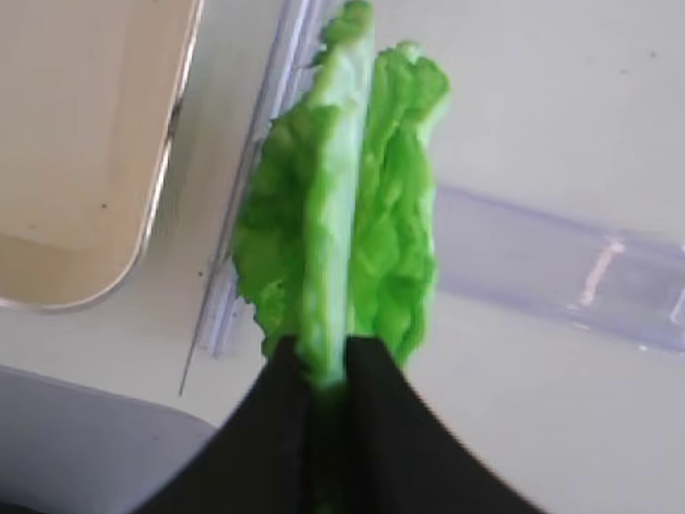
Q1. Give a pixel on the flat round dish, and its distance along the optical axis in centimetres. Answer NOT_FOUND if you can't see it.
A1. NOT_FOUND

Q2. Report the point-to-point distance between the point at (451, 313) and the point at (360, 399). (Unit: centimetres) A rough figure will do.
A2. 15 cm

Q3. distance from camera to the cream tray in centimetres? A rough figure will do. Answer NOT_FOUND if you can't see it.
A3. 22 cm

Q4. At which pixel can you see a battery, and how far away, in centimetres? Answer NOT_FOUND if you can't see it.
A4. NOT_FOUND

